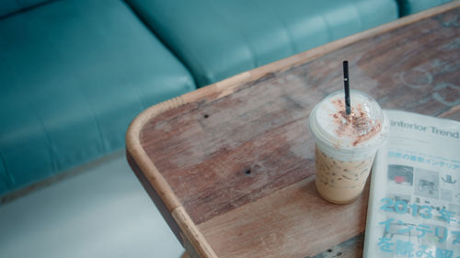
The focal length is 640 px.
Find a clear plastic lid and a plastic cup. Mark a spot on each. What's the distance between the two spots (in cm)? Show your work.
Clear plastic lid: pixel (349, 125), depth ~ 81.8 cm
Plastic cup: pixel (346, 144), depth ~ 80.6 cm
Gap in the image plane ~ 2.5 cm
Depth gap = 81.8 - 80.6 = 1.2 cm
Total distance = sqrt(gap in the image plane**2 + depth gap**2) = sqrt(2.5**2 + 1.2**2) = 2.8 cm
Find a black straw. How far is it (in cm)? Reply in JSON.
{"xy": [346, 87], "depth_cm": 83.4}
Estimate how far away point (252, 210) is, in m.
0.913
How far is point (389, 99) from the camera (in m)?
1.056
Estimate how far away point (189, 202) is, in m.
0.928
